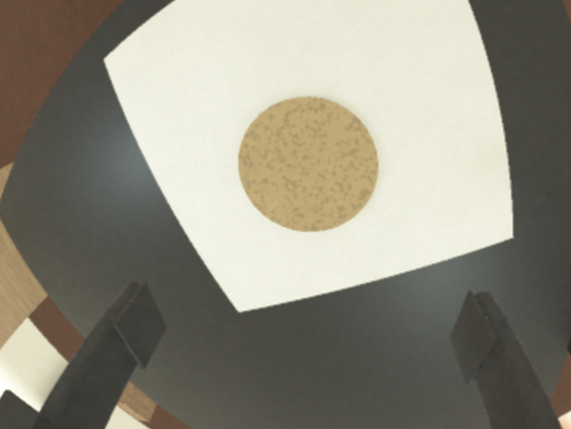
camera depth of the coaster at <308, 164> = 19.2 cm
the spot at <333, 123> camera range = 17.6 cm
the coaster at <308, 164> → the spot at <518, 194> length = 16.8 cm
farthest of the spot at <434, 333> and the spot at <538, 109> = the spot at <434, 333>
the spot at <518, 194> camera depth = 17.0 cm
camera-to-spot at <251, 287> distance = 25.6 cm
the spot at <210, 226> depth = 23.5 cm
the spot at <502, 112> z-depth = 14.9 cm
